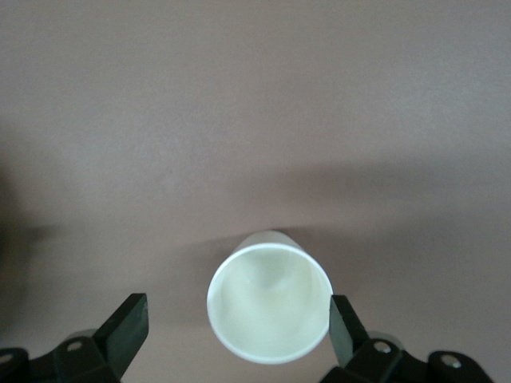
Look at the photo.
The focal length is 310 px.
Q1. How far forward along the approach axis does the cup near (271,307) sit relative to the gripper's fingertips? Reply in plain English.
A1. Something like 7.9 cm.

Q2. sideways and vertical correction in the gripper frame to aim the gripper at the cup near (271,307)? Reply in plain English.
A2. It's 2.1 cm to the right and 3.5 cm down in the gripper's frame.

